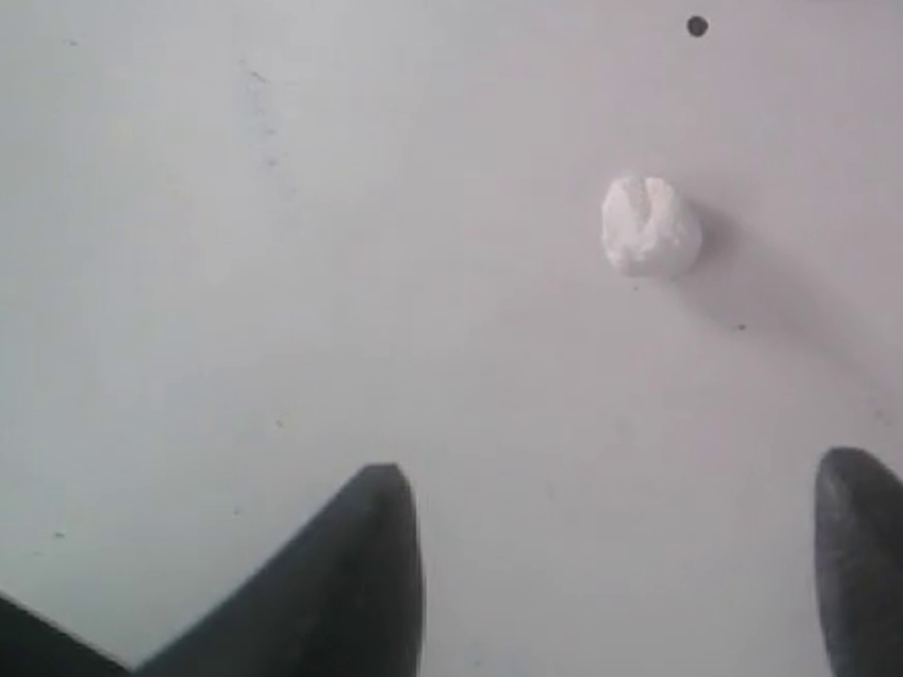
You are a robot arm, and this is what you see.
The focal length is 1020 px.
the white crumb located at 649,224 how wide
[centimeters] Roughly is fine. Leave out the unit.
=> 2
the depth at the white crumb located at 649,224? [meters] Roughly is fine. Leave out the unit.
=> 0.20
